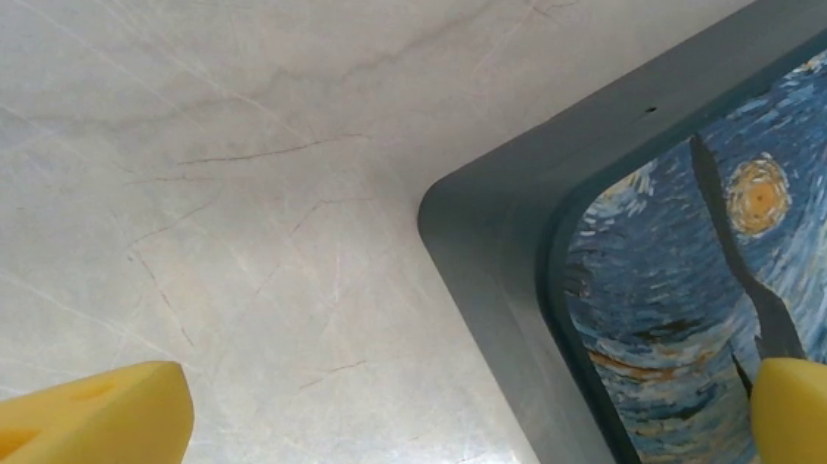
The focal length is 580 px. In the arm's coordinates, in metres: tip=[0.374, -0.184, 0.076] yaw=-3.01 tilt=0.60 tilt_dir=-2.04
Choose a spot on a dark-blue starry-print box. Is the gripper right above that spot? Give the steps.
Dark-blue starry-print box: at (571, 242)
Where the gripper would land: (384, 318)
Gap right in the image: about 0.008 m
Gap up in the image: about 0.025 m
Image right, in the arm's axes = (cos(yaw), sin(yaw)) = (cos(-3.01), sin(-3.01)) = (-0.991, -0.131)
Image up, in the arm's axes = (-sin(yaw), cos(yaw)) = (0.131, -0.991)
Move = gap right * image right + gap up * image up = 0.008 * (-0.991, -0.131) + 0.025 * (0.131, -0.991) = (-0.005, -0.026) m
New position = tip + move = (0.374, -0.184) + (-0.005, -0.026) = (0.369, -0.210) m
Length of the move = sqrt((-0.005)^2 + (-0.026)^2) = 0.026 m
Lined up (within 0.02 m)? 0.026 >= 0.02, so no
